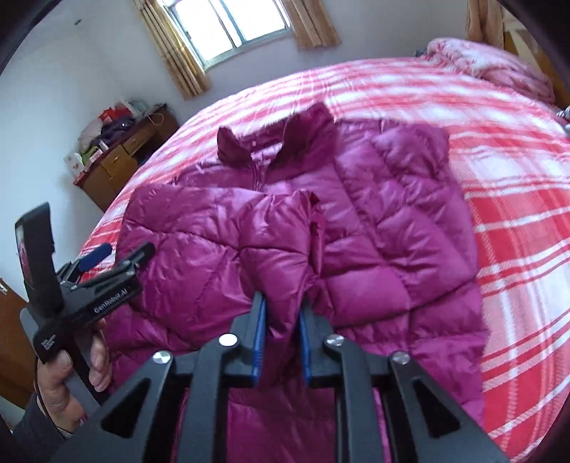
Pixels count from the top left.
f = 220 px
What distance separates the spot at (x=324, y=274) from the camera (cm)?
15.2
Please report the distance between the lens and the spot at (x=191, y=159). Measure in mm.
490
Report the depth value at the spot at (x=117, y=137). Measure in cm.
140.3
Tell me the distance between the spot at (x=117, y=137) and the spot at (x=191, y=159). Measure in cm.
168.5
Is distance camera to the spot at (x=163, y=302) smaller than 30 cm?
yes
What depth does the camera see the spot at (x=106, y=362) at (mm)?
140
